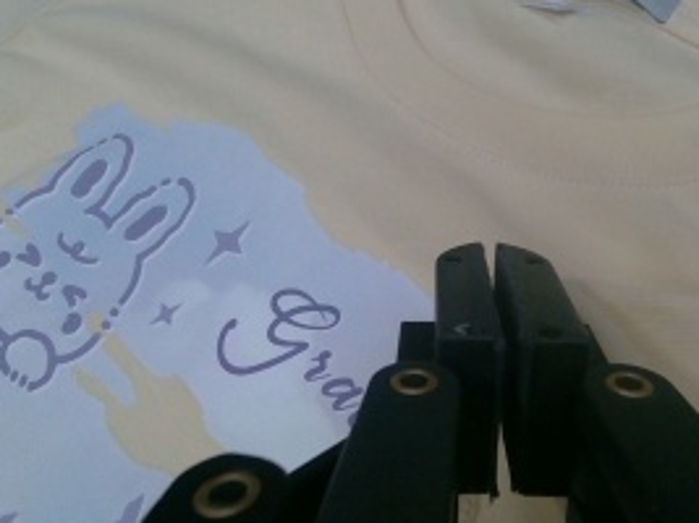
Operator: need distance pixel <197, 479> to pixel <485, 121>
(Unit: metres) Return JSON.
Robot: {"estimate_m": 0.122}
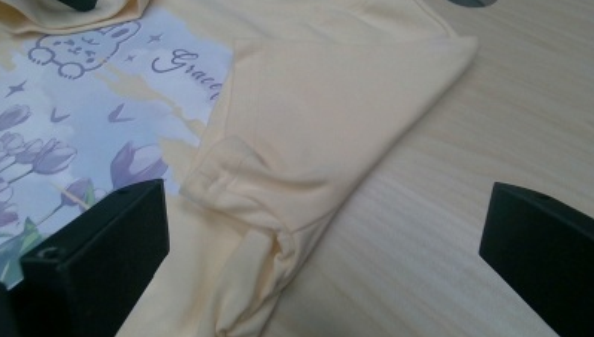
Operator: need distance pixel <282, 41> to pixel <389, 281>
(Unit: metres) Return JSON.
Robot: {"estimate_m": 0.177}
